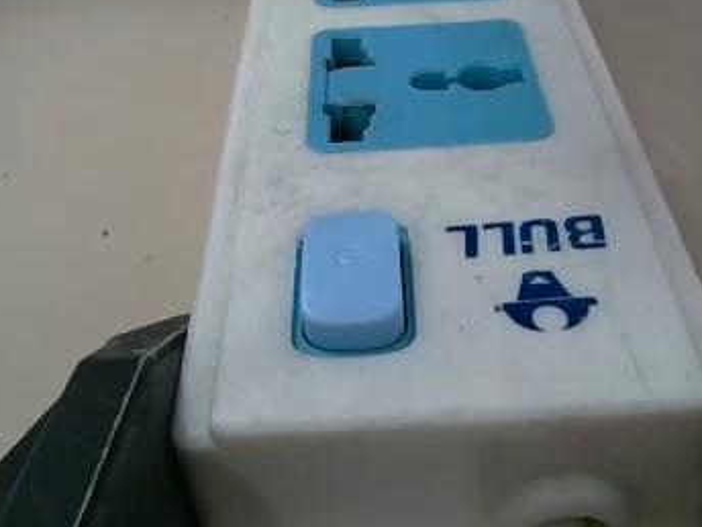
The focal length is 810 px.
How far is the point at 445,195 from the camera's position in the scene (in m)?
0.099

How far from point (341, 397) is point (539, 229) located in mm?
32

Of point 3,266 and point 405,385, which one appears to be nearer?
point 405,385

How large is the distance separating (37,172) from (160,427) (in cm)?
10.7

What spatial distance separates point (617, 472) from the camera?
0.080 metres

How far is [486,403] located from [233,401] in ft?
0.080

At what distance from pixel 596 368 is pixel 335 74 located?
0.063 m

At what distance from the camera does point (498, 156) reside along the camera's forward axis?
10.4 centimetres

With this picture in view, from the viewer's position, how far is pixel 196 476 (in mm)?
79

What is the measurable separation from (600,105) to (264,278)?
5.4 centimetres

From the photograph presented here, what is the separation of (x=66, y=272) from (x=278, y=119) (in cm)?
5.7

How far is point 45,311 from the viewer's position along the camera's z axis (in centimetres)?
13.9

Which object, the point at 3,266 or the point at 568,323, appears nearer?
the point at 568,323

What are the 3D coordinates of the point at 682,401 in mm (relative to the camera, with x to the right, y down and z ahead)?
(31, 13, 75)

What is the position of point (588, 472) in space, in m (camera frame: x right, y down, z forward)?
(0.024, 0.021, 0.080)

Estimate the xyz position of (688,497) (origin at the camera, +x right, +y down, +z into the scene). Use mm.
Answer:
(35, 24, 82)

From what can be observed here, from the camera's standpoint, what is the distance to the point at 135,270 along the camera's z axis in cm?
14.5

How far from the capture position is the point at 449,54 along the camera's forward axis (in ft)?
0.403

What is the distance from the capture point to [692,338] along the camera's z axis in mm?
80

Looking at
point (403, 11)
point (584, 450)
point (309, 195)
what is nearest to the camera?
point (584, 450)

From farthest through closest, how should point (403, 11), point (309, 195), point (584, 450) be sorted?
1. point (403, 11)
2. point (309, 195)
3. point (584, 450)

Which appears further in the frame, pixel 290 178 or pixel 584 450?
pixel 290 178

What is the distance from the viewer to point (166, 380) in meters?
0.082
